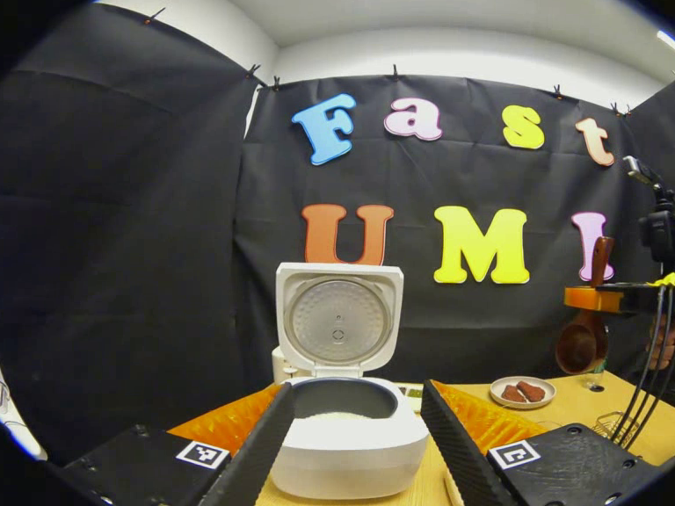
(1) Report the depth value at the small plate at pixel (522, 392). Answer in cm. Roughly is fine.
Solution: 53
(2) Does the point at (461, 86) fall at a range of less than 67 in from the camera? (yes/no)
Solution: Yes
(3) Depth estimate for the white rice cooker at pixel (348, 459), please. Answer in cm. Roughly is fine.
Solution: 23
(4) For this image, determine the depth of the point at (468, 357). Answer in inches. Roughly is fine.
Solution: 31
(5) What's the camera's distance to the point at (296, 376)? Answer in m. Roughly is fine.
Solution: 0.58
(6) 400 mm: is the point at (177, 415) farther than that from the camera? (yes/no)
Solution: Yes
